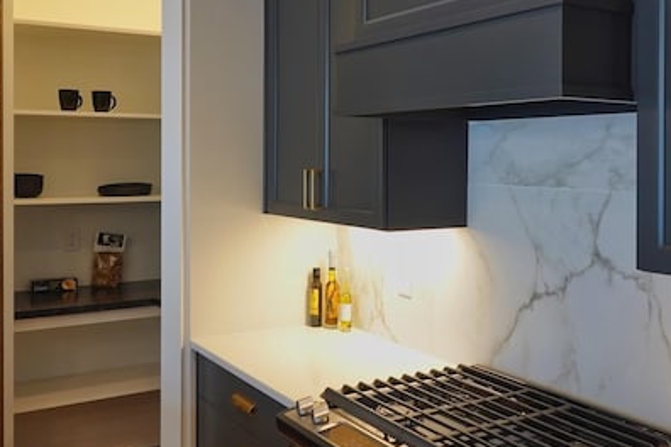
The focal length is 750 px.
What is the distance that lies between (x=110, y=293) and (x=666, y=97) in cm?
296

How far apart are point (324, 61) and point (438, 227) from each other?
2.17 feet

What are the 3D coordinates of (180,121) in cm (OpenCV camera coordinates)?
(-54, -36, 262)

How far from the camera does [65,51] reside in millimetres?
3745

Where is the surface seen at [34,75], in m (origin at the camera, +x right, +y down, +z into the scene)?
(-1.49, -0.73, 3.69)

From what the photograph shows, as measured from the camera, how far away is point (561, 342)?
1.96m

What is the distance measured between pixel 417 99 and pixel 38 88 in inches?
104

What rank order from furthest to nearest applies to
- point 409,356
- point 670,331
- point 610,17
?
point 409,356 > point 670,331 > point 610,17

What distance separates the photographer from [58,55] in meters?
3.73

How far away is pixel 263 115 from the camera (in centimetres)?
277

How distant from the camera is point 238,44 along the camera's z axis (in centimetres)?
271

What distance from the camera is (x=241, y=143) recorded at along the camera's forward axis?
2.73m

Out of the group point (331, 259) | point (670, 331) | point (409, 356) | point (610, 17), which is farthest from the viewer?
point (331, 259)

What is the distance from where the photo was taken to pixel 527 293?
6.76ft

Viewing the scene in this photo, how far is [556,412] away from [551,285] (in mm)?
340

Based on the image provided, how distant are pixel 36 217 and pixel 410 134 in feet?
7.43

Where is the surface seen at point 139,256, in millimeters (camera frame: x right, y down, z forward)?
(-1039, 175, 3981)

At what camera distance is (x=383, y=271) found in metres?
2.66

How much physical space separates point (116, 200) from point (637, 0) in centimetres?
275

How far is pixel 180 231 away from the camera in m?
2.65

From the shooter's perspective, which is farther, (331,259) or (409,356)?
(331,259)

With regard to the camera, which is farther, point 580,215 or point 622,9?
point 580,215

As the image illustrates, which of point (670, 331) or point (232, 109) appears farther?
point (232, 109)
